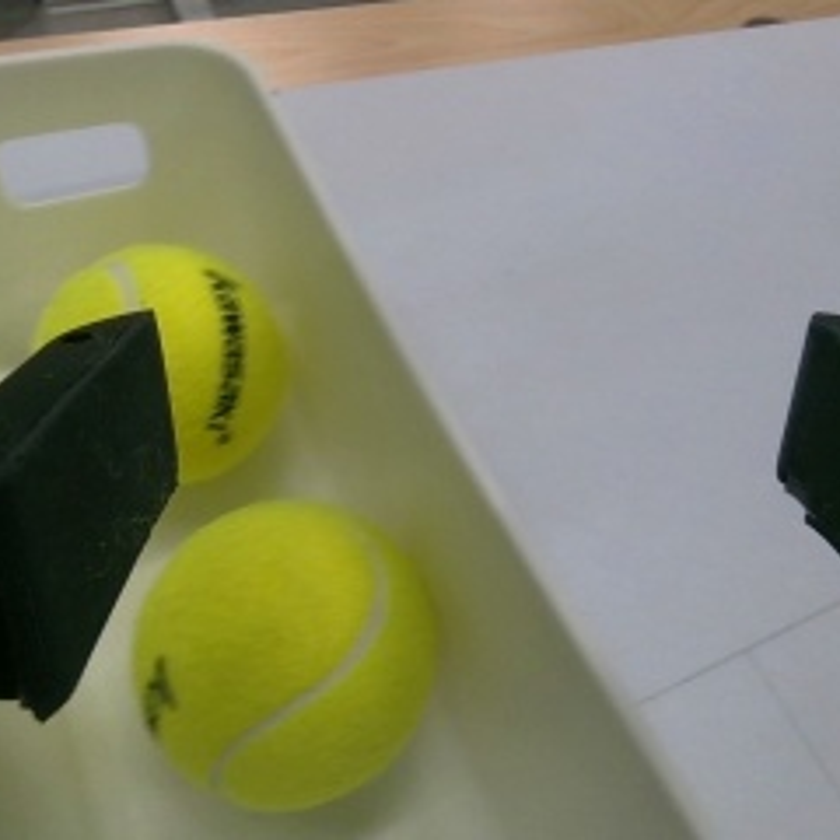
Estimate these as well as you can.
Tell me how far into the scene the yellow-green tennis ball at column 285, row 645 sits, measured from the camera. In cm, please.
around 14.8cm
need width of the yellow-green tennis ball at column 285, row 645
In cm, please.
around 6.2cm
